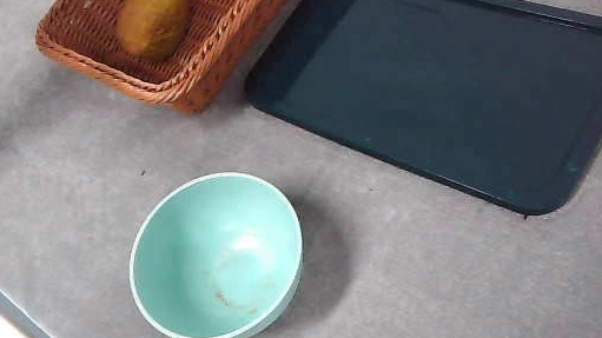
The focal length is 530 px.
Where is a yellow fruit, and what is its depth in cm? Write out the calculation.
Location: (154, 14)
Opposite edges: (122, 5), (184, 36)
Span in the image = √((184 − 122)² + (36 − 5)²) = 69 px
Actual span ≈ 6.1 cm
Depth = focal length × actual span ÷ span in the image = 530 × 6.1 ÷ 69 = 46.9 cm
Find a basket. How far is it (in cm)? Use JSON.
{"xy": [75, 33], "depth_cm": 50.3}
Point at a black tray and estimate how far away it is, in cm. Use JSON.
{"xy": [489, 94], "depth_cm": 38.7}
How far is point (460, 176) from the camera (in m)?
0.369
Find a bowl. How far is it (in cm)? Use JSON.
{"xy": [217, 251], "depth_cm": 40.8}
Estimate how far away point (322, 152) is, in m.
0.416
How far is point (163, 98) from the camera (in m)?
0.405
